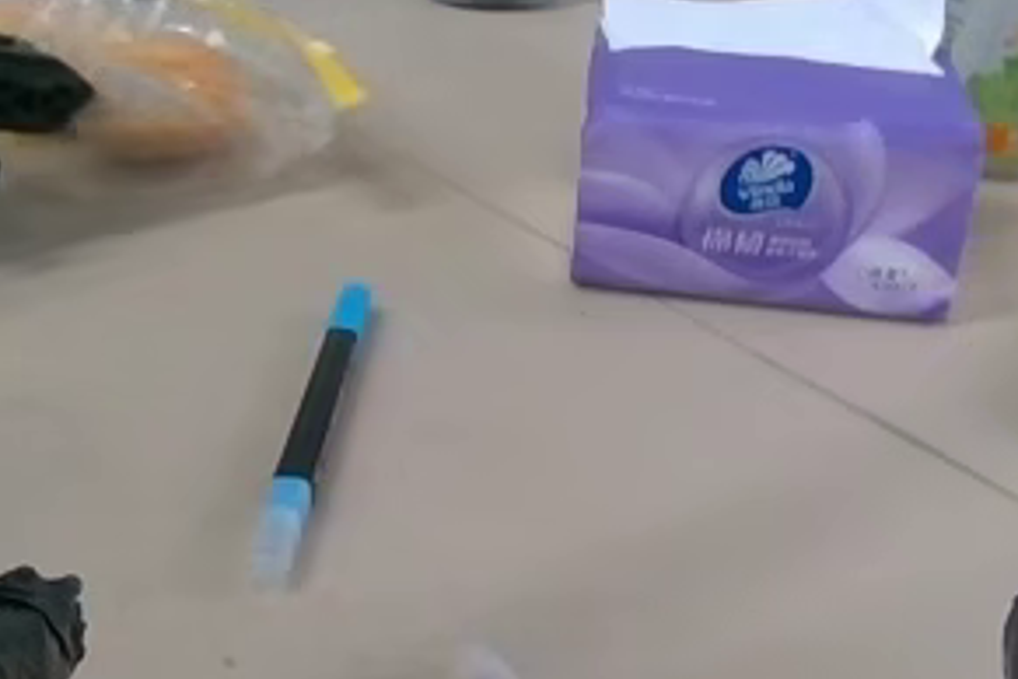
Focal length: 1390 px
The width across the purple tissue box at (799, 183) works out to 7cm.
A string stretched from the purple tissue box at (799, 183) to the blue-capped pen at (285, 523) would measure 19cm.
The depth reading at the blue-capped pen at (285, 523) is 32cm.
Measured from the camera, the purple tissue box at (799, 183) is 40cm away.
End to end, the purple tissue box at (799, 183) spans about 11cm.
